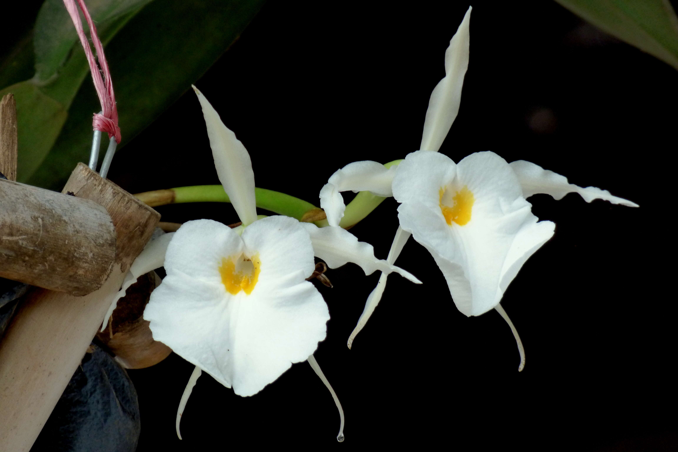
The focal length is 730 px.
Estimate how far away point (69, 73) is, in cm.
19.1
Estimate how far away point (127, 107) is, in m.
0.21
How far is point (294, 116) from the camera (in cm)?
23.6
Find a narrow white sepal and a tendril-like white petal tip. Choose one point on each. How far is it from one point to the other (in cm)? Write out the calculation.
Narrow white sepal: pixel (447, 89), depth ≈ 16.7 cm
Tendril-like white petal tip: pixel (333, 396), depth ≈ 17.6 cm
Offset across the image ≈ 7.7 cm
Depth offset = 17.6 - 16.7 = 0.9 cm
Straight-line distance = √(offset across the image² + depth offset²) = √(7.7² + 0.9²) = 7.8 cm
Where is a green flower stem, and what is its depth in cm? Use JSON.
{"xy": [268, 202], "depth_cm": 19.1}
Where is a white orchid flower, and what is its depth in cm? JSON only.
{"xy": [461, 202], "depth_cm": 15.8}
